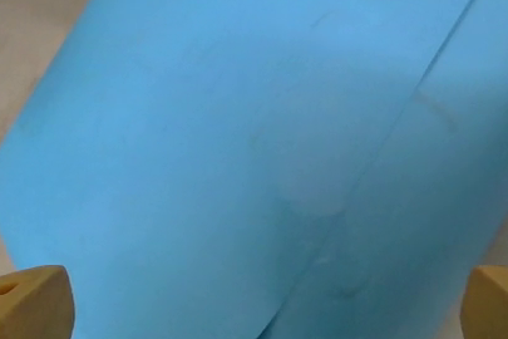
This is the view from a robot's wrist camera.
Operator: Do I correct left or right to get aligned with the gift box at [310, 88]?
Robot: right
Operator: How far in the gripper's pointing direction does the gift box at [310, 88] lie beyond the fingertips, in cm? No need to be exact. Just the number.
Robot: 4
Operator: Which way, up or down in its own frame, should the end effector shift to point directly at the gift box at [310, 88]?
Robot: up
